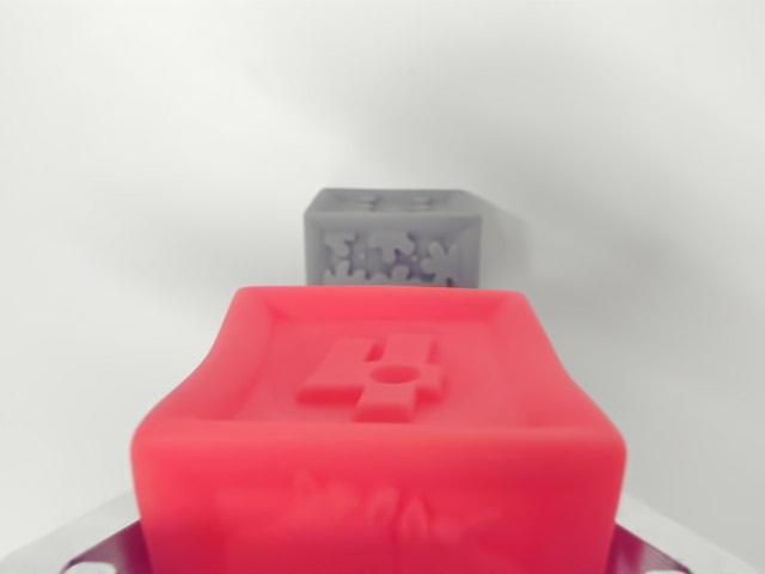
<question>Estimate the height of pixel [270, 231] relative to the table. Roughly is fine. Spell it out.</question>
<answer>Zero centimetres.</answer>
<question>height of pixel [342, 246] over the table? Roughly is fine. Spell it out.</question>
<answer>Five centimetres.</answer>
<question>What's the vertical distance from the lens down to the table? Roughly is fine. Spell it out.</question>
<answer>Twenty-four centimetres.</answer>
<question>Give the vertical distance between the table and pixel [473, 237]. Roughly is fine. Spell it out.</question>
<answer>Five centimetres.</answer>
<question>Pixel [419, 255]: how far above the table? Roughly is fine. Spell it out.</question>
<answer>Five centimetres.</answer>
